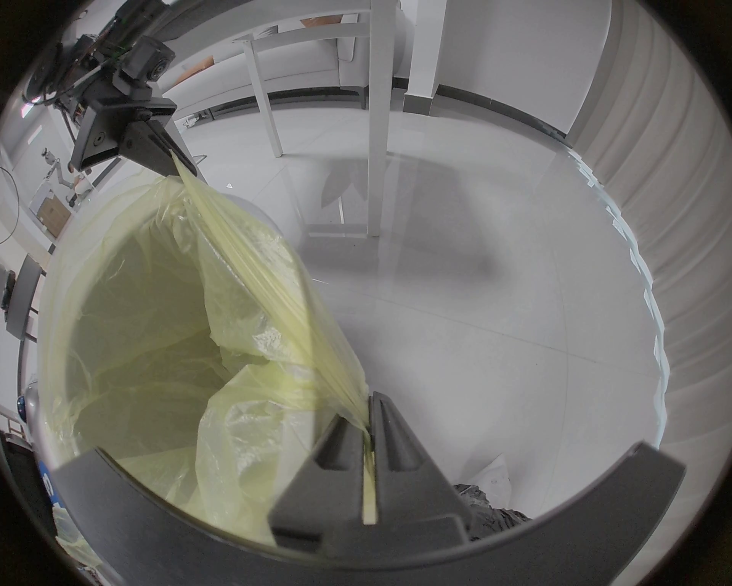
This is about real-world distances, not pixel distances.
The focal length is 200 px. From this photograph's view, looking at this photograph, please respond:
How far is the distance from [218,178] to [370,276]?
2.192ft

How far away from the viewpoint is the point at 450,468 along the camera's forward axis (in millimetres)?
215

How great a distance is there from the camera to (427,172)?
50.6 centimetres

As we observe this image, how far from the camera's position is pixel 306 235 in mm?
397

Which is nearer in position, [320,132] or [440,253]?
[440,253]

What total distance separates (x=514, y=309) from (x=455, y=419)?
22.9 centimetres

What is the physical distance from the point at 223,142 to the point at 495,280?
1245mm

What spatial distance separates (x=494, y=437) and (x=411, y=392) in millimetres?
158

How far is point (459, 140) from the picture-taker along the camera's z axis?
2.069ft

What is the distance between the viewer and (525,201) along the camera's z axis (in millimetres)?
473

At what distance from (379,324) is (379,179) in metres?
0.227

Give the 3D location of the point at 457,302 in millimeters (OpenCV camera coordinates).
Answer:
(162, 15, 330)

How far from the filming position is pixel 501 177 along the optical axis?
52.4cm

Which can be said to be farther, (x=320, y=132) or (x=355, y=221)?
(x=320, y=132)

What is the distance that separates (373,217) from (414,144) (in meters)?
0.488

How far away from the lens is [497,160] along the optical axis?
582 millimetres

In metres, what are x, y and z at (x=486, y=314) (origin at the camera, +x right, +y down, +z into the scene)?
(0.216, 0.036, 0.320)

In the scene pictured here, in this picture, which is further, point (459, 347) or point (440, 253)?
point (440, 253)

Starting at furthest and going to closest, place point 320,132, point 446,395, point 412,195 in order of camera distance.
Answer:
point 320,132, point 412,195, point 446,395

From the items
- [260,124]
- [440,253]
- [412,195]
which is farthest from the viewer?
[260,124]

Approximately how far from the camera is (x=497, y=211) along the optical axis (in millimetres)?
440

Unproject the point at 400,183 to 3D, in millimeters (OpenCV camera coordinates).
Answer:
(93, -291, 477)

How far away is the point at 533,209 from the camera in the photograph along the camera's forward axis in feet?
1.505
